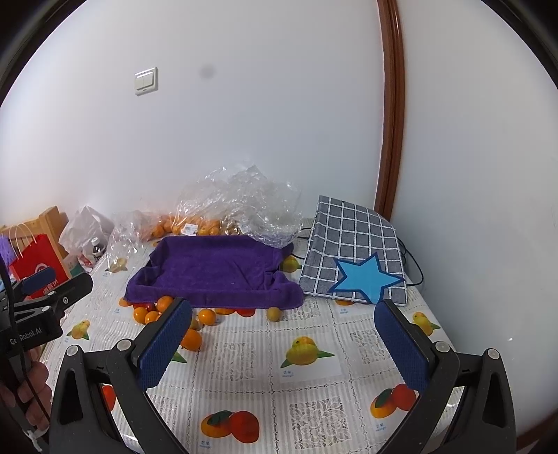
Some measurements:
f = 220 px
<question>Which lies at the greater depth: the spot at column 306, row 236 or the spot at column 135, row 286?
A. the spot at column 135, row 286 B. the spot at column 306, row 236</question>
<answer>B</answer>
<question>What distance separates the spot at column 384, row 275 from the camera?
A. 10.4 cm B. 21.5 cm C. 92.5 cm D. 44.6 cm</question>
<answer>D</answer>
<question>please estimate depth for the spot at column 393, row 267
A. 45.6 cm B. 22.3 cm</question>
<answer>A</answer>
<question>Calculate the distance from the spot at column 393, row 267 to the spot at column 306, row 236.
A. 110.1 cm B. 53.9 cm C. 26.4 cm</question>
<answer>C</answer>
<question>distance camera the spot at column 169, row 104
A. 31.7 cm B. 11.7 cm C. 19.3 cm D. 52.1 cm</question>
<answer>D</answer>
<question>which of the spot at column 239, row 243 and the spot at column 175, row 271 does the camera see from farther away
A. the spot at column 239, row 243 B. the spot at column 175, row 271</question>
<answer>A</answer>
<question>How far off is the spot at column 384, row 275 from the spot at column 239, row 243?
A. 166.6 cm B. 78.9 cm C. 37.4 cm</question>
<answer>C</answer>
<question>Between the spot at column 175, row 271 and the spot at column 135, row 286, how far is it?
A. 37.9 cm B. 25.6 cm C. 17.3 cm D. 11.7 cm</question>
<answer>D</answer>
